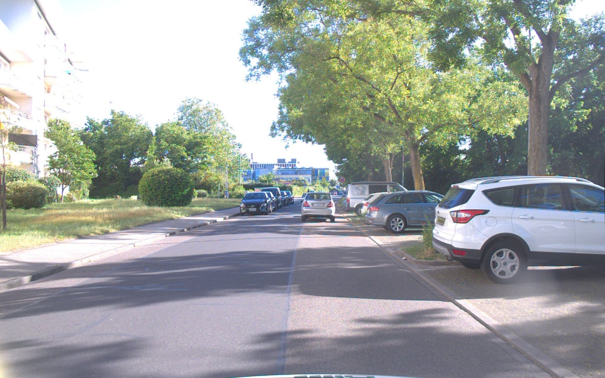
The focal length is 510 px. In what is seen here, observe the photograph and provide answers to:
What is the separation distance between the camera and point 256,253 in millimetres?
11894

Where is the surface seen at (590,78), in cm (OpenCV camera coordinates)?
(685, -248, 1233)

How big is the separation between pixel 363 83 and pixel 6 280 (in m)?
14.7

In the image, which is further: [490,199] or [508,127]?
[508,127]

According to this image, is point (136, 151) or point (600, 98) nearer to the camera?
point (600, 98)

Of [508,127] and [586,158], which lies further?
[586,158]

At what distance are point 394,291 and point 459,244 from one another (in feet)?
5.13

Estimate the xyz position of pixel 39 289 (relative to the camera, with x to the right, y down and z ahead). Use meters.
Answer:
(-4.20, 1.54, 7.96)

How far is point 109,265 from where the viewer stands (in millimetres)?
10389

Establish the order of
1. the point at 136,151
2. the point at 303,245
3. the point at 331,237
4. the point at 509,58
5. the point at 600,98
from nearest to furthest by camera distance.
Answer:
the point at 509,58 < the point at 303,245 < the point at 331,237 < the point at 600,98 < the point at 136,151

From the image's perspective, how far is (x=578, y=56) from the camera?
515 inches

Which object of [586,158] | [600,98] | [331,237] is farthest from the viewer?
[586,158]

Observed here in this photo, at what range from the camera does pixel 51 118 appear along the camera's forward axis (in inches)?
1804

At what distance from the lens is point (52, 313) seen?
6331 mm

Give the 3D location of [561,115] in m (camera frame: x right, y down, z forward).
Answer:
(23.10, -6.08, 46.27)

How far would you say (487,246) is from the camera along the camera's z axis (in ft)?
27.6

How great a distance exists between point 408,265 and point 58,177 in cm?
4290

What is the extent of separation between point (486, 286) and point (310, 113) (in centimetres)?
1976

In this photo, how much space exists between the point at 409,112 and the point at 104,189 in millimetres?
64757

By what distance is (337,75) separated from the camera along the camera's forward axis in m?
21.7

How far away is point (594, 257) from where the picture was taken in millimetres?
8327

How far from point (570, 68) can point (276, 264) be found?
29.3ft

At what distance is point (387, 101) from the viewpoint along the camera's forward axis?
22249 mm
